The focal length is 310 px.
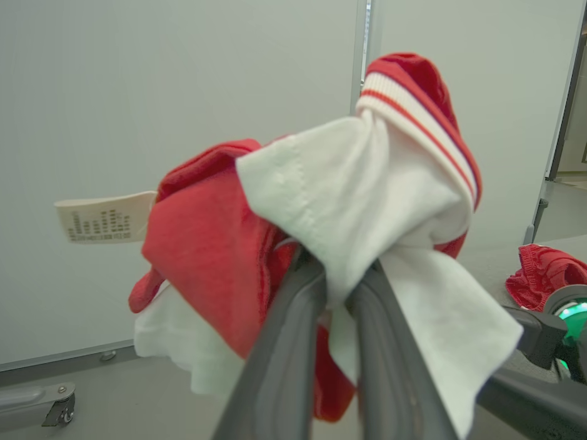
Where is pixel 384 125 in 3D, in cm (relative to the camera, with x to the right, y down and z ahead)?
(2.4, -2.5, 7.7)

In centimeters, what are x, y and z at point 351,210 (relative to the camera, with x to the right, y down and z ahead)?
(1.4, -0.2, 7.3)

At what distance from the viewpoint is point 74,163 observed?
26.55 inches

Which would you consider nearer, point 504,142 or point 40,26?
point 40,26

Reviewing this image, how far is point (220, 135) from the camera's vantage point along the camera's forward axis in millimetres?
758

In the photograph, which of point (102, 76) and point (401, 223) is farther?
point (102, 76)

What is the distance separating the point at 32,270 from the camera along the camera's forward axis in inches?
28.03

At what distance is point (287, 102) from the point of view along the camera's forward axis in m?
0.788

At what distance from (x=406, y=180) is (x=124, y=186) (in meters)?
0.768

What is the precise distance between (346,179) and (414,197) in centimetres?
2.0

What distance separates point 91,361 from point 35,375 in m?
0.119

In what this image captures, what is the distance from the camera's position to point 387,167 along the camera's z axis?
0.078 metres

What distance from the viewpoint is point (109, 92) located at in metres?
0.655

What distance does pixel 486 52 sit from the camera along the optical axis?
0.945 meters

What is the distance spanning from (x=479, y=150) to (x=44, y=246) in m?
1.330

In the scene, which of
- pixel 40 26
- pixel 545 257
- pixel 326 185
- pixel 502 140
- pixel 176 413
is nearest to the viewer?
pixel 326 185

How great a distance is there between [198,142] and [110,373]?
0.638 m

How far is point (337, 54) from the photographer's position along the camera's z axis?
79.2cm

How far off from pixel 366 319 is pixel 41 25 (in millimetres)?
804

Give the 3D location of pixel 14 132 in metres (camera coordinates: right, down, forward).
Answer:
(-0.542, -0.170, 0.622)

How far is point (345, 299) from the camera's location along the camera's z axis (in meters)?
0.079

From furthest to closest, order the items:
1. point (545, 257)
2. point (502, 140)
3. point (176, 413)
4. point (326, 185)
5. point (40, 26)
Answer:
point (502, 140)
point (176, 413)
point (40, 26)
point (545, 257)
point (326, 185)
